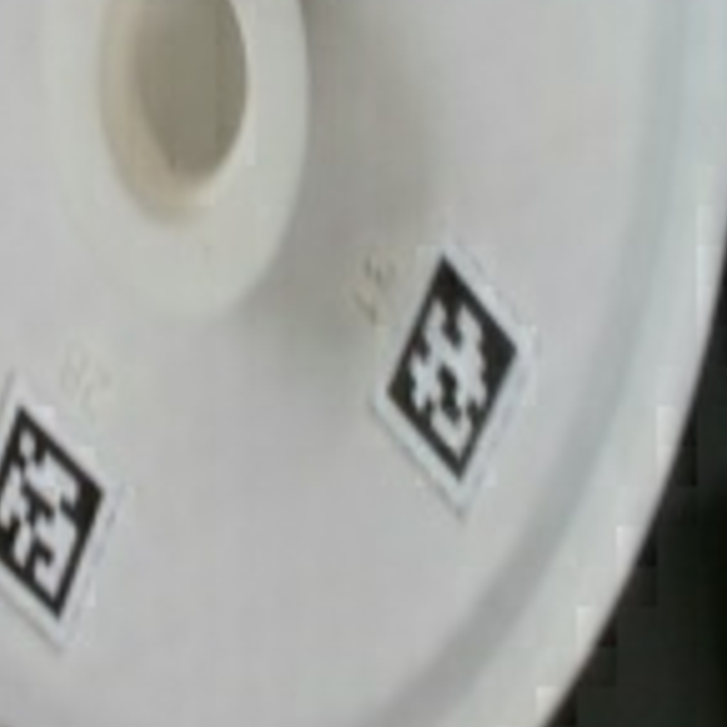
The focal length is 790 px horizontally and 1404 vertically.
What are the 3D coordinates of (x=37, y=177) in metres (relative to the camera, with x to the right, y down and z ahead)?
(-0.062, -0.020, 0.148)

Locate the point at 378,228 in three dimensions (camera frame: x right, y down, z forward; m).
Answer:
(0.003, -0.015, 0.155)

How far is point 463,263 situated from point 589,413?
0.105 ft

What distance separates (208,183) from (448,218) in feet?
0.153

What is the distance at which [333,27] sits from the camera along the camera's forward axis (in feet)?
0.484

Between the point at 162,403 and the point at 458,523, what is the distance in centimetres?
6.3

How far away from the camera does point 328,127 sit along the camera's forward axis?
150mm

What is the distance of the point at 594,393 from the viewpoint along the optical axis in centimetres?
16.5

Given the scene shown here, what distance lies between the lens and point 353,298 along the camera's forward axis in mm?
157

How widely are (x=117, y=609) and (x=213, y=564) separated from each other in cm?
2.1

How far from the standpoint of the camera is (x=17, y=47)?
0.144 meters

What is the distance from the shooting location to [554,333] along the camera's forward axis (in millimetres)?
162

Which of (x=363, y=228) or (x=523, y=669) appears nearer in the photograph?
(x=363, y=228)

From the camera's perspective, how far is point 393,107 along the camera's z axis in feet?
0.497

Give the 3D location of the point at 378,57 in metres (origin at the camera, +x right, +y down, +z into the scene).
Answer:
(0.003, -0.032, 0.149)

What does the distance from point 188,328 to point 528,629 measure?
0.081 metres

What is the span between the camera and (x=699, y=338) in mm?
164

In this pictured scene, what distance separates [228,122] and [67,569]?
6.2cm

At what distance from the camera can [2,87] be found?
145 millimetres
